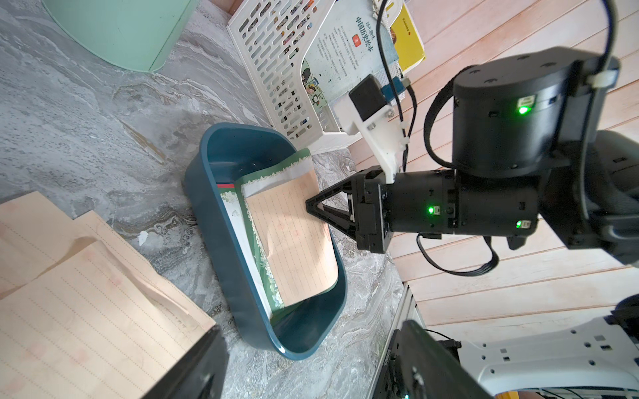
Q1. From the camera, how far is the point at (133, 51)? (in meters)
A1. About 0.224 m.

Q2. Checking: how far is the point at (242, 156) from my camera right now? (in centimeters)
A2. About 30.8 cm.

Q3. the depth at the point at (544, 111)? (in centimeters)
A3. About 12.1 cm.

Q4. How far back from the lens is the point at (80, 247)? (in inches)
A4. About 6.5 in.

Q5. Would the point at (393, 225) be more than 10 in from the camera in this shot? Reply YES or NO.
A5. NO.

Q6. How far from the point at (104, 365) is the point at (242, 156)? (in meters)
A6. About 0.231 m.

